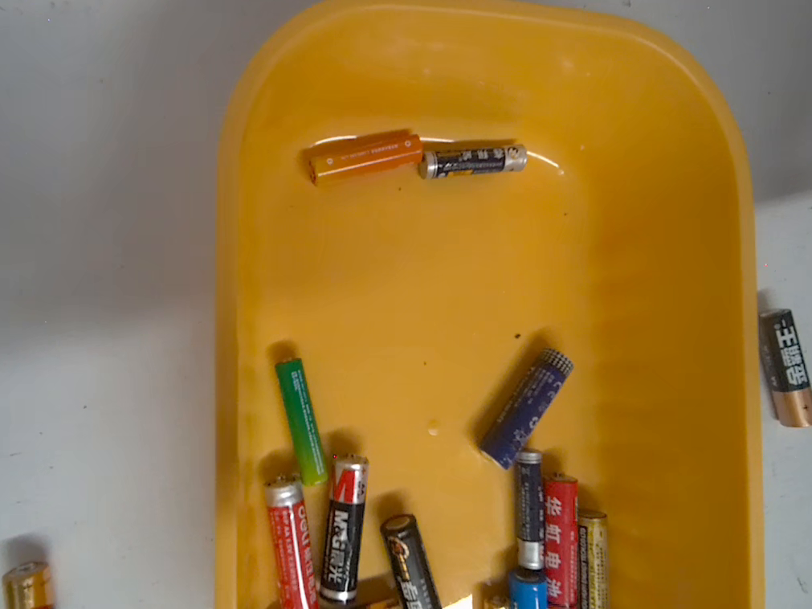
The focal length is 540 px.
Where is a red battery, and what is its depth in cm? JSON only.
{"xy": [561, 489], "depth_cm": 20.8}
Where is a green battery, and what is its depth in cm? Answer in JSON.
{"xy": [292, 375], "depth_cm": 19.4}
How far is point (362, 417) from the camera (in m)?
0.208
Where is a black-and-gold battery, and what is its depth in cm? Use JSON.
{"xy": [25, 583], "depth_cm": 17.7}
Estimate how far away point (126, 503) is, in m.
0.194
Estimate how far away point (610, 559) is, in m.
0.213
